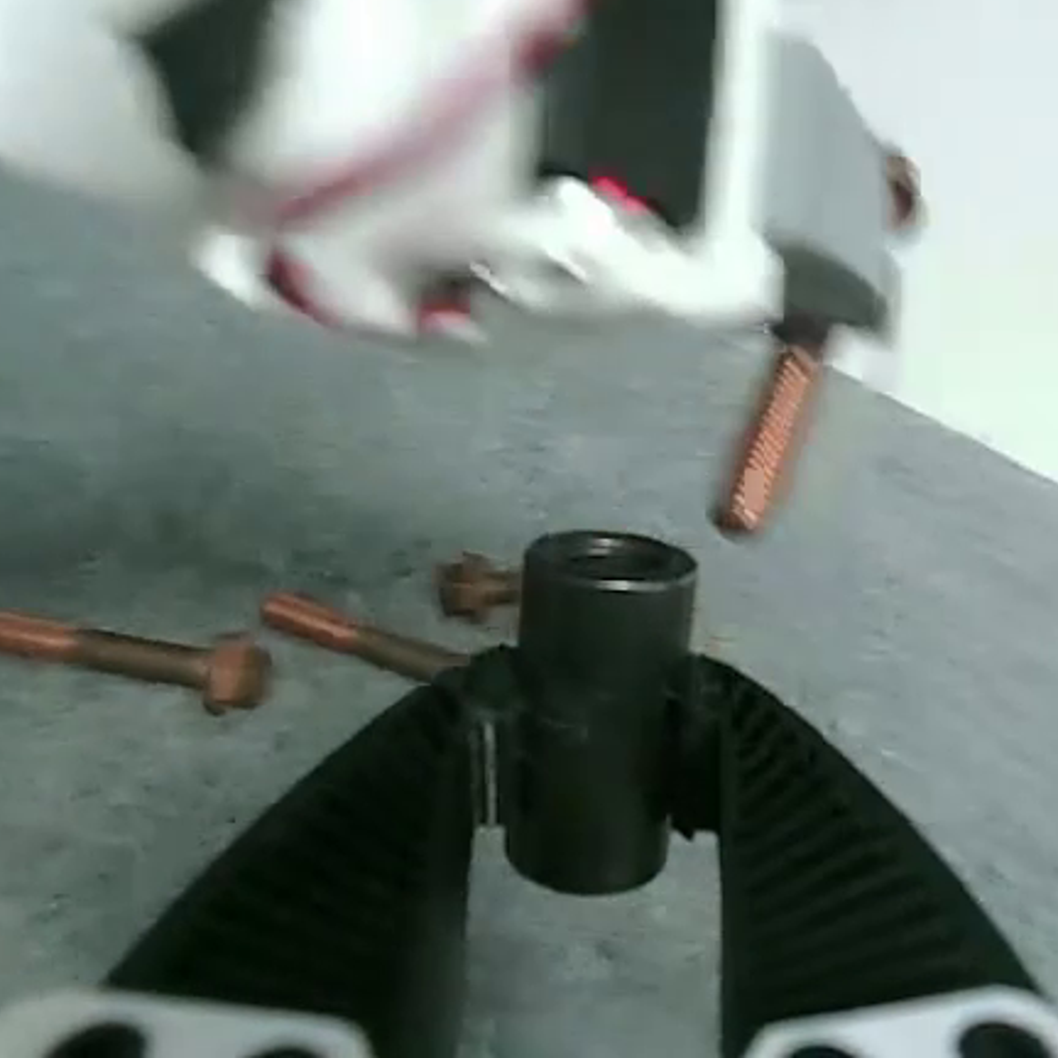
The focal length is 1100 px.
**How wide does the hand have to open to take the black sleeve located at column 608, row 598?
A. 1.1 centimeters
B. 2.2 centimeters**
B.

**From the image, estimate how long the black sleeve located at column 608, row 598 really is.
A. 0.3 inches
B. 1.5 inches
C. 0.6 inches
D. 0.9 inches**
B.

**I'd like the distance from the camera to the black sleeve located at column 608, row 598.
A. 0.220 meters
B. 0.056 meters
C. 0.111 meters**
C.

